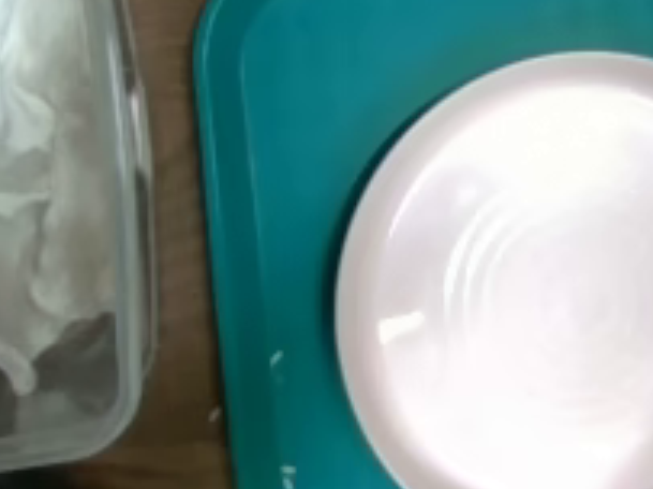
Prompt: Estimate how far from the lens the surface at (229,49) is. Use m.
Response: It's roughly 0.382 meters from the lens.

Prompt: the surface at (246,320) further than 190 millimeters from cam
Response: Yes.

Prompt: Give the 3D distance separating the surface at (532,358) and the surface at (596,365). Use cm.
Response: About 2.5 centimeters apart.

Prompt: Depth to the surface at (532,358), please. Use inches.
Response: I'd estimate 15.3 inches.

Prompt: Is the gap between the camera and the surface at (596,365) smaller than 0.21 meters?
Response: No.

